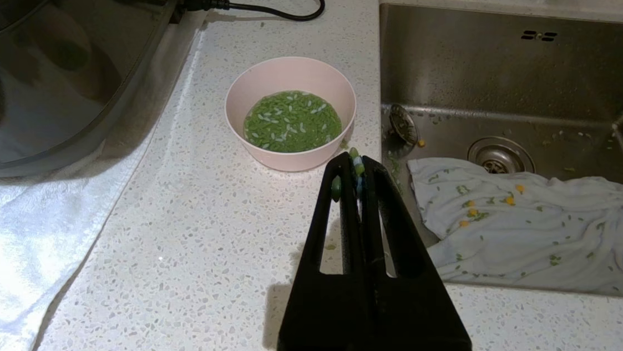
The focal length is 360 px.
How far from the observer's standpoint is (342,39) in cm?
45.3

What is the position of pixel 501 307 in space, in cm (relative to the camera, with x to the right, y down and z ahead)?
(14.7, 10.2, 27.1)

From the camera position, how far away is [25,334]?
271 mm

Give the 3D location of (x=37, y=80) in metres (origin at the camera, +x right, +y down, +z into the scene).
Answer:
(-0.177, -0.061, 0.238)

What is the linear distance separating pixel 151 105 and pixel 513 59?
53.5cm

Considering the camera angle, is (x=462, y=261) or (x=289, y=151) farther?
(x=462, y=261)

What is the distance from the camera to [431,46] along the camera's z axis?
564mm

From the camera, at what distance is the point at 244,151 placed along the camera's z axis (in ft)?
1.185

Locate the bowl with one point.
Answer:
(292, 115)

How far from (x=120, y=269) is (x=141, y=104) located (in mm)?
177

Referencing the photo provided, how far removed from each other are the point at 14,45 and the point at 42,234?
0.164 metres

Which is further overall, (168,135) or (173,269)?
(168,135)

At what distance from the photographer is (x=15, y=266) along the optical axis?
0.296 metres

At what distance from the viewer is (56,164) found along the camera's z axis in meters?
0.290

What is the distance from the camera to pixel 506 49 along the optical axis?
55.4 centimetres

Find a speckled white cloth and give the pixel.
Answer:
(531,226)

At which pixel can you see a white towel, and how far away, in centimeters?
[21,232], 30.8 centimeters

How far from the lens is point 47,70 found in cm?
24.0

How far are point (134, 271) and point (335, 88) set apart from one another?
0.811 feet
